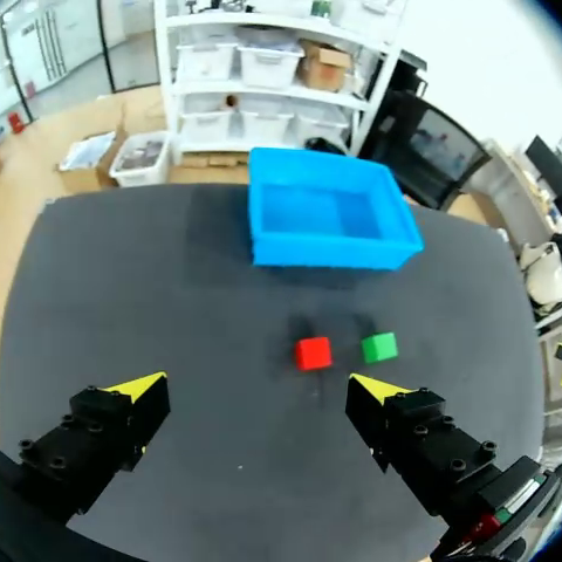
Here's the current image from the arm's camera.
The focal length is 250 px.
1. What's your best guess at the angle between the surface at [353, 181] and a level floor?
87 degrees
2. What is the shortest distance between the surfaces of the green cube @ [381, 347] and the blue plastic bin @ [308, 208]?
0.094 m
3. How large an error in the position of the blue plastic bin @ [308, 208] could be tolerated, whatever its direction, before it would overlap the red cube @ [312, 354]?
0.097 m
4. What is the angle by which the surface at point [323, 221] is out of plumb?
89 degrees
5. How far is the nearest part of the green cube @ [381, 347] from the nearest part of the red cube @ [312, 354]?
0.055 m
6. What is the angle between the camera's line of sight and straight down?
28 degrees
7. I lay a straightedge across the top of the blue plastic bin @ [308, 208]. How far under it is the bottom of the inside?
0.069 m
